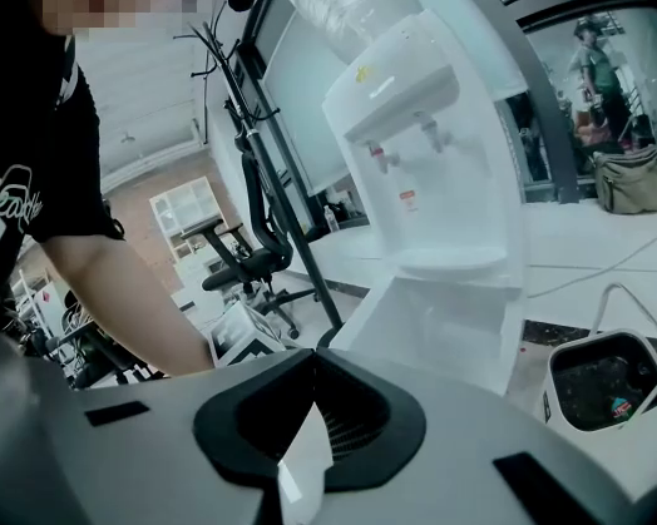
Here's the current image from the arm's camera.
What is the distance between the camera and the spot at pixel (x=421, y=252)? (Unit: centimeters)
38cm
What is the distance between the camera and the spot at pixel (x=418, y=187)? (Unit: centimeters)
33cm
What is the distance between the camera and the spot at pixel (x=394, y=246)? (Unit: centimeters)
42cm
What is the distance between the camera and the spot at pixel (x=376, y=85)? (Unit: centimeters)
24cm
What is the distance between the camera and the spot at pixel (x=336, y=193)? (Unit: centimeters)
151cm
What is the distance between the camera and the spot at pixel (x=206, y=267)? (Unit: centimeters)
254cm
